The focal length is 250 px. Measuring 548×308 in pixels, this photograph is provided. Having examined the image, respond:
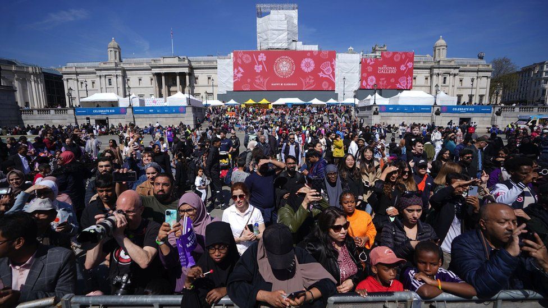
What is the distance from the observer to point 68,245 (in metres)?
3.26

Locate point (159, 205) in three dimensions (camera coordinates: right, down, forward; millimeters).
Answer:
(-1639, 741, 3600)

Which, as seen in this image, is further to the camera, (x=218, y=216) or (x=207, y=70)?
(x=207, y=70)

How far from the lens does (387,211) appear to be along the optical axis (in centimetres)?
322

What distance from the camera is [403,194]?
3145mm

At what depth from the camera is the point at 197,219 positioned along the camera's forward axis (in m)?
2.96

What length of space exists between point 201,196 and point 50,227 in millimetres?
3739

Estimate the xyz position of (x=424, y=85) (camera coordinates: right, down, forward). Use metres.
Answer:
(38.14, -17.33, 63.50)

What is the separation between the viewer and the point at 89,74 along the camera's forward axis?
214 feet

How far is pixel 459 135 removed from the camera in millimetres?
10656

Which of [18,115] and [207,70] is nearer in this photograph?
[18,115]

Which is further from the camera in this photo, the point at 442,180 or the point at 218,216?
the point at 218,216

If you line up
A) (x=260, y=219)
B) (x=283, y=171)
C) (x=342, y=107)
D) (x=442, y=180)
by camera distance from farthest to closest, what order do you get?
(x=342, y=107) → (x=283, y=171) → (x=442, y=180) → (x=260, y=219)

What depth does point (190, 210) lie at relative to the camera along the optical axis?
284 centimetres

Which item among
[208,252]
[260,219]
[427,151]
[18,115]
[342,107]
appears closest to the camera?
[208,252]

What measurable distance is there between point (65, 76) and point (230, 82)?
45.1m

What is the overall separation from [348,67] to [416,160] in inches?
2097

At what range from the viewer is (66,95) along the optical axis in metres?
60.4

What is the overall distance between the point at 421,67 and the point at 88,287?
74258mm

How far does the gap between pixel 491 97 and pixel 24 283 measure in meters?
92.2

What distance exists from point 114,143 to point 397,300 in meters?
8.25

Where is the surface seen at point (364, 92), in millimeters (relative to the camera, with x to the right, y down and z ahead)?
(19770, -13466, 54719)

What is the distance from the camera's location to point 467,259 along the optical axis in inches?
90.6
